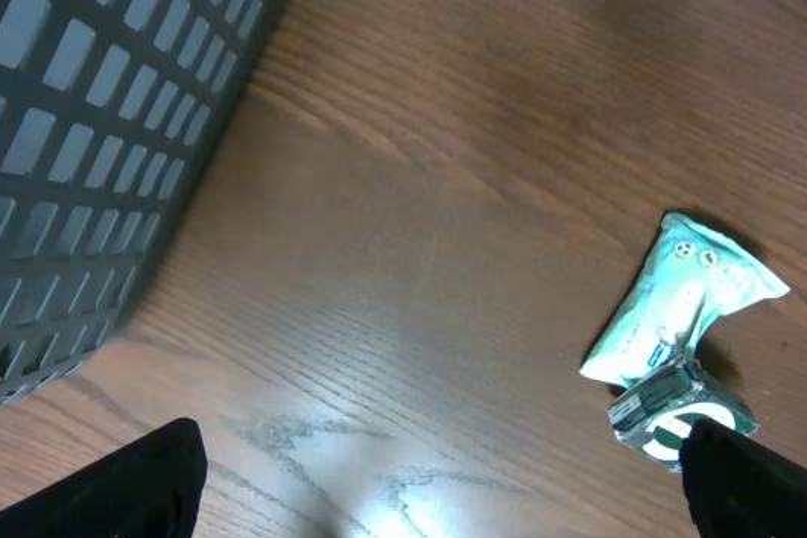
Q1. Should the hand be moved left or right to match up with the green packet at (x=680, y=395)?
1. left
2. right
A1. 2

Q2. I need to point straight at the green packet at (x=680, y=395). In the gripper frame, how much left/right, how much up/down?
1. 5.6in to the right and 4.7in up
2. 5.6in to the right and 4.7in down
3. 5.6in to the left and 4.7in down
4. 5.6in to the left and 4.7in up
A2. 2

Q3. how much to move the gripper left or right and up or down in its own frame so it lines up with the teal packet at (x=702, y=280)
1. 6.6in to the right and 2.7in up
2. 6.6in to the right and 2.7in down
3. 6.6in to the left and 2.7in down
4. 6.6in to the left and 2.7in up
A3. 2

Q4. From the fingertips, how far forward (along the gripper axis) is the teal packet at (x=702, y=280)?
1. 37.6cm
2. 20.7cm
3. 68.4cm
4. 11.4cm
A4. 2

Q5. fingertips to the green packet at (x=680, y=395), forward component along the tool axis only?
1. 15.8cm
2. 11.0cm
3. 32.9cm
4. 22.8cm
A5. 1

